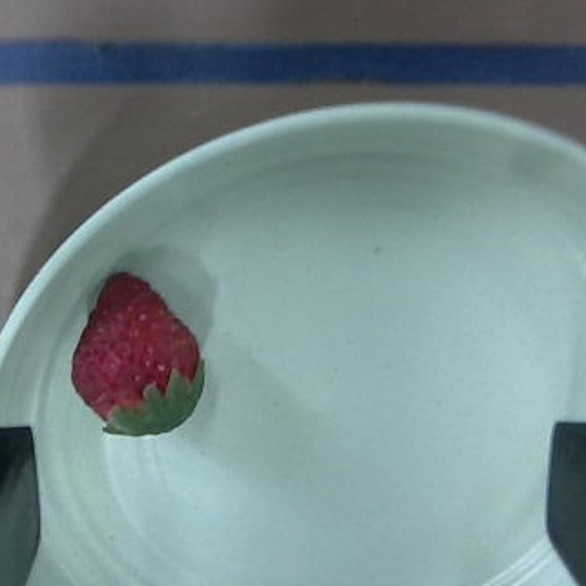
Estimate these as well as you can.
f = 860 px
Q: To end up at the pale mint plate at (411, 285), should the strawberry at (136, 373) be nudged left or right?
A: right
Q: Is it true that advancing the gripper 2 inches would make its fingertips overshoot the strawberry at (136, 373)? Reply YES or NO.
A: YES
